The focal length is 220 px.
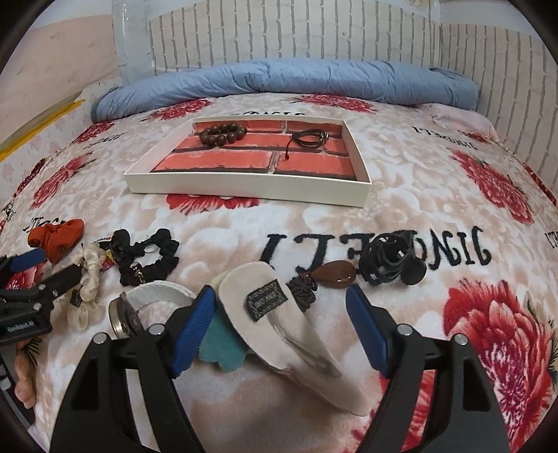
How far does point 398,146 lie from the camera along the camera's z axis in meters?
0.36

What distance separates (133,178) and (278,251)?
9.03 inches

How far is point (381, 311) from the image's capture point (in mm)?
85

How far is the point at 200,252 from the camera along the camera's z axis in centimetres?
19.3

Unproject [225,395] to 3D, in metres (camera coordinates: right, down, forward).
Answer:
(-0.032, 0.100, 0.097)

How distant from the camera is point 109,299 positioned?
0.479 feet

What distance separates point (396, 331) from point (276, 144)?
1.137ft

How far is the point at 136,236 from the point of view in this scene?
0.682ft

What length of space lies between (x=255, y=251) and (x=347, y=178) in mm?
167

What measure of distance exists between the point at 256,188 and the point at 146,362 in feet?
0.68

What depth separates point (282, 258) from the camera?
188mm

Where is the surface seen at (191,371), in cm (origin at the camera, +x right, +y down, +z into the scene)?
(-5.6, 9.2, 10.6)

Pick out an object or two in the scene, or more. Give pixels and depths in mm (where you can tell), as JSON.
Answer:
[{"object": "brick-pattern wall", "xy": [314, 31]}, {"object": "cream felt hair clip", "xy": [279, 313], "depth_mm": 124}, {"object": "brown pendant", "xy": [336, 275], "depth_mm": 168}]

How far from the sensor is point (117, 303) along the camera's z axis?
0.371 feet

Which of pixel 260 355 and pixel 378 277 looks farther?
pixel 378 277

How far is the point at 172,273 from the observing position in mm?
174

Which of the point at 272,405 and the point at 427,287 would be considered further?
the point at 427,287

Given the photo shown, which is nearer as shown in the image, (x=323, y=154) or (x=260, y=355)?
(x=260, y=355)
